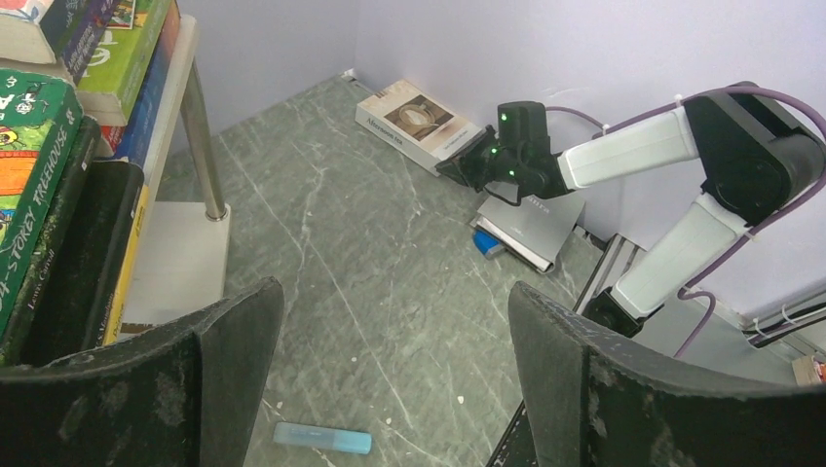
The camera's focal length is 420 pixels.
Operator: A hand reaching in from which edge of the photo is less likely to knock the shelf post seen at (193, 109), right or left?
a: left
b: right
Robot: b
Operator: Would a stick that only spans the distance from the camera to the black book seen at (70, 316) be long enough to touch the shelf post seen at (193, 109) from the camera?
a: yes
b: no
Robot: b
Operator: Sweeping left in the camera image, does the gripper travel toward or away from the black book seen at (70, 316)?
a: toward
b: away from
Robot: a
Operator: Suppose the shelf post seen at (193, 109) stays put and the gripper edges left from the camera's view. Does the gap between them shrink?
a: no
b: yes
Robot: b
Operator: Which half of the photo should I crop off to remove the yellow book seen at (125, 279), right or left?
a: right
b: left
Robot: b
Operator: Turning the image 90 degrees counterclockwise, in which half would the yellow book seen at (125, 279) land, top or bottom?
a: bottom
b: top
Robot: a
